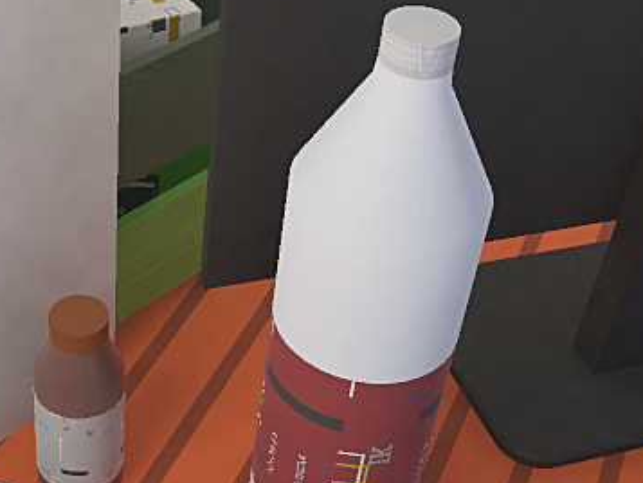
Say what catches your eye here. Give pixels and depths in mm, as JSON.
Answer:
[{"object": "monitor", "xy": [611, 29], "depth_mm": 627}]

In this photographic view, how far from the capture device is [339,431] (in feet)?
1.847

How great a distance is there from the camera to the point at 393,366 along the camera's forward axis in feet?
1.759

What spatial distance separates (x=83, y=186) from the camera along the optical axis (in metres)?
0.628

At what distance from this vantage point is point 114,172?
64.3 centimetres

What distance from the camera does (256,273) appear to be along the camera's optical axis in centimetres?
64.4

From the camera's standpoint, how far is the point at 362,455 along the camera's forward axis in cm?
57.3

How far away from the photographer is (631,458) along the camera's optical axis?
73.8cm

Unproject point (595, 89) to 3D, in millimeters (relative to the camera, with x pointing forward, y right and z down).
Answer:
(650, 143, -80)

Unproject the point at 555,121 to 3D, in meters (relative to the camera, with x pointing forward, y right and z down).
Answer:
(0.655, 0.123, -0.064)

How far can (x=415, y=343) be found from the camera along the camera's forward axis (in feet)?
1.740
